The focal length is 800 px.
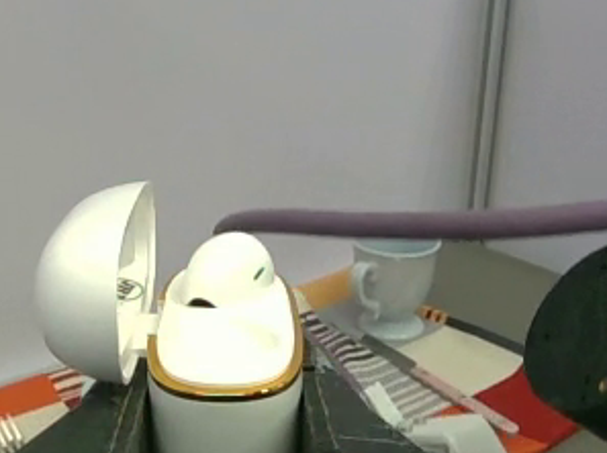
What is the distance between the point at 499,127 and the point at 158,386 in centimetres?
100.6

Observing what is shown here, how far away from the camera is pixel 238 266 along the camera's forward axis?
0.422ft

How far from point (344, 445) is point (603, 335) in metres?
0.155

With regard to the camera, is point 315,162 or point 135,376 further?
point 315,162

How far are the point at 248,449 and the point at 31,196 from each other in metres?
0.640

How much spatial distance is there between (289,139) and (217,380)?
2.561 ft

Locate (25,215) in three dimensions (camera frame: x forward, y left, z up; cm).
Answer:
(69.9, 25.0, 1.0)

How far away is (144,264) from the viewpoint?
126mm

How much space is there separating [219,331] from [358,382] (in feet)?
2.016

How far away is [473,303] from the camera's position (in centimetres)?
88.1

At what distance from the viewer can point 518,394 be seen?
69.2 centimetres

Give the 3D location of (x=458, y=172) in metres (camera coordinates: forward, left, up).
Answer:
(1.083, -0.202, 0.070)

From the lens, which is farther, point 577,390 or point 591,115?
point 591,115

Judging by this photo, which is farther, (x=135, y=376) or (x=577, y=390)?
(x=577, y=390)

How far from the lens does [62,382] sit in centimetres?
67.7

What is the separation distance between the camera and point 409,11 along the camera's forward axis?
0.941m

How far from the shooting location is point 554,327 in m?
0.248

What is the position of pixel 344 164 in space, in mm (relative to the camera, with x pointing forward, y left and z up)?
(941, -46, 72)

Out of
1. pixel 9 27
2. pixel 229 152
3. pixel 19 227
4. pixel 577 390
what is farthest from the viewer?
pixel 229 152

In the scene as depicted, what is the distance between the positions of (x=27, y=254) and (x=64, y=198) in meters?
0.061

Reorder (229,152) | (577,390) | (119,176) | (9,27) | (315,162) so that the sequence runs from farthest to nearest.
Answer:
(315,162) → (229,152) → (119,176) → (9,27) → (577,390)

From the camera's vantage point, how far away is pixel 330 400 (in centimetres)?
11.2

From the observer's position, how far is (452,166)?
106.9cm
